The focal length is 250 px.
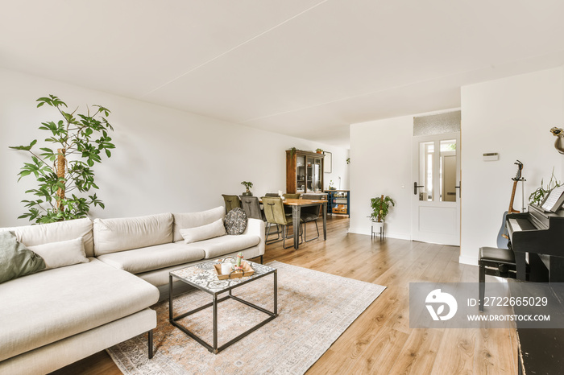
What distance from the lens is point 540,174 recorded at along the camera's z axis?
10.0 ft

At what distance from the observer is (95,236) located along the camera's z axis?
8.54 feet

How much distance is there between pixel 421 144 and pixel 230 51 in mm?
4039

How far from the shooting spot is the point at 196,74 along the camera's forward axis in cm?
314

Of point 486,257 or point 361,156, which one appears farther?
point 361,156

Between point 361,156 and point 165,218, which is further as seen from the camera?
point 361,156

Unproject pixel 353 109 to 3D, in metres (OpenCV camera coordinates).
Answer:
(1.32, -1.46, 4.55)

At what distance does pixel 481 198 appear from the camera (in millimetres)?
3439

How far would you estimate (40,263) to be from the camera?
205 centimetres

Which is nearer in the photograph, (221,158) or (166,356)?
(166,356)

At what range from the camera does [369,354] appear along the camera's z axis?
1.68 m

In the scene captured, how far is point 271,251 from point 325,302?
78.0 inches

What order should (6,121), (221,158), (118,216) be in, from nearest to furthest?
(6,121), (118,216), (221,158)

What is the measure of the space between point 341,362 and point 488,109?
372cm

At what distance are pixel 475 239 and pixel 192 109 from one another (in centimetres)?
511

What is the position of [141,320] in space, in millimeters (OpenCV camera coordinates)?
(-950, 901, 1661)

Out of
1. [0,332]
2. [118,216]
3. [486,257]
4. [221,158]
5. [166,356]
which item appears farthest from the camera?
[221,158]

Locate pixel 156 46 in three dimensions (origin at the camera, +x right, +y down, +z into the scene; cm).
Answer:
(-126, -142, 248)

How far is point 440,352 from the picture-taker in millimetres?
1688

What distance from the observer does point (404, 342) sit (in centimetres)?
180

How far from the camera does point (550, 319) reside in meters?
1.10

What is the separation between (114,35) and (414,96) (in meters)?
3.98

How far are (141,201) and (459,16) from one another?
4.70m
